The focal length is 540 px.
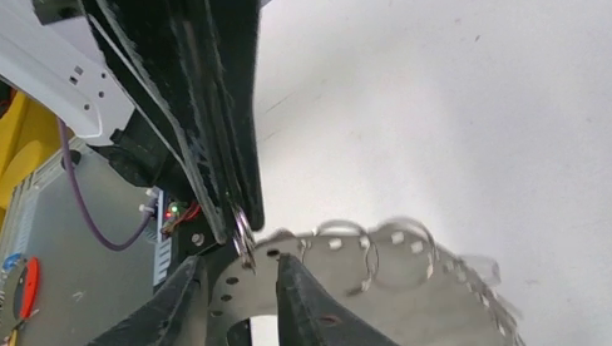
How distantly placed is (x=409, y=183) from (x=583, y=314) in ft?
0.538

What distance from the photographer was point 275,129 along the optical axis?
0.602m

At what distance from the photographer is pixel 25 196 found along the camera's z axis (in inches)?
38.39

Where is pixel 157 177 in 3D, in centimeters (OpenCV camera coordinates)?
(-17.0, 0.5, 60.3)

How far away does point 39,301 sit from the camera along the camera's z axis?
738 millimetres

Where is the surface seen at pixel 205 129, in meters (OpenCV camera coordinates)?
(-0.027, -0.012, 0.145)

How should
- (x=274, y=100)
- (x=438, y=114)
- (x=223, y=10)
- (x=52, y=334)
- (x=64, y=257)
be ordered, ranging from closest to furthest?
(x=223, y=10), (x=438, y=114), (x=274, y=100), (x=52, y=334), (x=64, y=257)

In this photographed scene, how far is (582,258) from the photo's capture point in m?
0.345

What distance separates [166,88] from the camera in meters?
0.137

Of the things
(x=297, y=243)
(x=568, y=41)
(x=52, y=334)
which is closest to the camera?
(x=297, y=243)

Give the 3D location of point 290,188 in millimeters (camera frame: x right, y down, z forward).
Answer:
(-17, 16, 537)

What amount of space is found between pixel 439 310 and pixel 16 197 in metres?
1.024

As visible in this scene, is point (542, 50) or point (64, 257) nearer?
point (542, 50)

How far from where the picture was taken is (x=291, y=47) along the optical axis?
0.665m

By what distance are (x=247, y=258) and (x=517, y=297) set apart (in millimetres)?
247

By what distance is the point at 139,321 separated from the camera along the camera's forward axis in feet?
0.302

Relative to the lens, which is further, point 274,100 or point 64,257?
point 64,257

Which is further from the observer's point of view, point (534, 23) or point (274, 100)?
point (274, 100)

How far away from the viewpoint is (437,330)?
0.193 metres

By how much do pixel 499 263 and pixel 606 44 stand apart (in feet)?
0.582

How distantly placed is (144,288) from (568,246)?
434 millimetres

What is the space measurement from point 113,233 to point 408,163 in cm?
42.8

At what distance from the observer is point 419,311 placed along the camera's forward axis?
187mm
